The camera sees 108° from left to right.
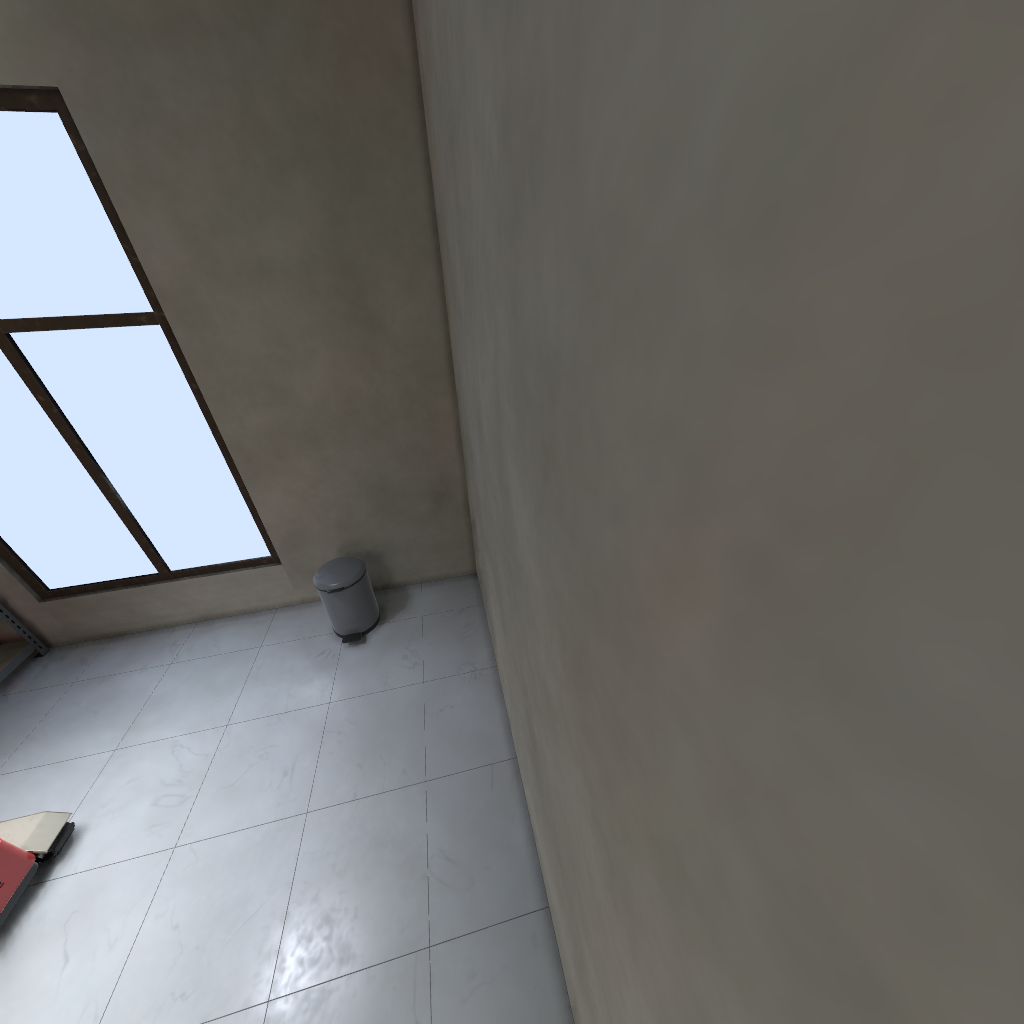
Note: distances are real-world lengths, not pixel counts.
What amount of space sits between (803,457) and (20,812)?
2500 millimetres

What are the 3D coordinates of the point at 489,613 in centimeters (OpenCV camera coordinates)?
(-10.7, 48.4, 176.8)

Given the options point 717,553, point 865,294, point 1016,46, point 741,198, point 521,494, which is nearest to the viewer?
point 1016,46

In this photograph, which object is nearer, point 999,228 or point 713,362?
point 999,228

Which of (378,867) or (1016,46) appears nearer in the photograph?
(1016,46)

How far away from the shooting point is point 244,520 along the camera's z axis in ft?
6.226

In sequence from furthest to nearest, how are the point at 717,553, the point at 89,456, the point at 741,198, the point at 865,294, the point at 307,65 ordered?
1. the point at 89,456
2. the point at 307,65
3. the point at 717,553
4. the point at 741,198
5. the point at 865,294

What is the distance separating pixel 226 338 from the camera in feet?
4.815

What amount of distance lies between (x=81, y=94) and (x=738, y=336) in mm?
2031

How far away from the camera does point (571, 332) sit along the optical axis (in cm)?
30.3

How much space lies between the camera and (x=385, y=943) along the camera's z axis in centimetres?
104.2

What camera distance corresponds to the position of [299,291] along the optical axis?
144.3cm

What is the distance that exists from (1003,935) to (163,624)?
2890 mm

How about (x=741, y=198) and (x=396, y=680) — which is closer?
(x=741, y=198)

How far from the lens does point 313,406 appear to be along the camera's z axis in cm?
166.1

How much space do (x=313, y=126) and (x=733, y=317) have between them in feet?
5.855

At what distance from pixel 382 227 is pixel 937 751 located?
72.09 inches

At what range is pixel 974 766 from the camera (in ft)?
0.305

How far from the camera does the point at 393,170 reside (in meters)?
1.327

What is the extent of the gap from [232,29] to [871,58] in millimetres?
1891

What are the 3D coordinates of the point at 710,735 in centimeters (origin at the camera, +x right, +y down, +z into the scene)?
(10.7, 12.0, 19.9)

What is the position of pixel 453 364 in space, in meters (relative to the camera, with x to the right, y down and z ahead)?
(-0.266, -0.672, 1.686)

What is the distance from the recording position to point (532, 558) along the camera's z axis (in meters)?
0.590
